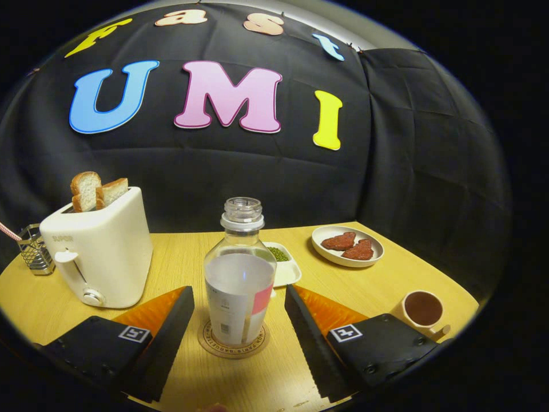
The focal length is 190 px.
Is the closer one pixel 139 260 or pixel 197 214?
pixel 139 260

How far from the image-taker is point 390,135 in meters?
0.863

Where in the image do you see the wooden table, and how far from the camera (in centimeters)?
(181, 252), 35.9 centimeters

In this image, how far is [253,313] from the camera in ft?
0.433

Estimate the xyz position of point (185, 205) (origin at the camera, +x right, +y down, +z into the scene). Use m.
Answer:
(-0.268, -0.005, 0.523)

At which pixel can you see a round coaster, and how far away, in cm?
(234, 352), 14.6 cm

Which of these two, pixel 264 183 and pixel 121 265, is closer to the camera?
pixel 121 265

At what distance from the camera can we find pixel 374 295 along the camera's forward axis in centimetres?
28.9

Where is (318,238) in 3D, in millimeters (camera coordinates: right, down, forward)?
(124, 100, 499)

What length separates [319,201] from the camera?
0.817m

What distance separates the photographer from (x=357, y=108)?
2.675 feet

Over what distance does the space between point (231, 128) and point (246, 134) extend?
5.4cm

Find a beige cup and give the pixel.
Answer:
(422, 312)

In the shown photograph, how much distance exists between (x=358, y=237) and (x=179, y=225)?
1.840ft

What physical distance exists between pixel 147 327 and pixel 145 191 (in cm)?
50.7

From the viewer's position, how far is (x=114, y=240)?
5.94 inches

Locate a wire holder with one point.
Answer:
(34, 247)

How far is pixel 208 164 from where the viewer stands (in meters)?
0.526

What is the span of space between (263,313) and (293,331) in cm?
10.6

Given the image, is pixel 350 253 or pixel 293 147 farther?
pixel 293 147

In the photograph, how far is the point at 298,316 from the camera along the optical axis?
10.4cm

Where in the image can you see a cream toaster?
(104,252)

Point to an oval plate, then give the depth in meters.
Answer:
(347, 246), 0.455 meters
